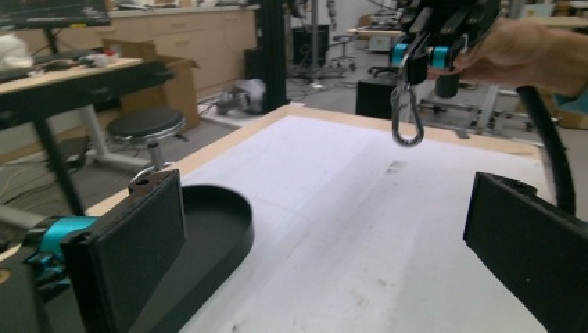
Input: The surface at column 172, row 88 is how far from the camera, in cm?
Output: 202 centimetres
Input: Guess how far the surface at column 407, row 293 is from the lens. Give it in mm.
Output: 285 millimetres
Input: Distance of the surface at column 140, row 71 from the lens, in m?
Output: 0.30 metres
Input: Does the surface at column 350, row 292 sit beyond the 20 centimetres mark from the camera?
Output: yep
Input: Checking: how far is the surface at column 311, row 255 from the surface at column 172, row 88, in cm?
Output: 198 centimetres
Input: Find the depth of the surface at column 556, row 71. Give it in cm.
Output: 29 centimetres
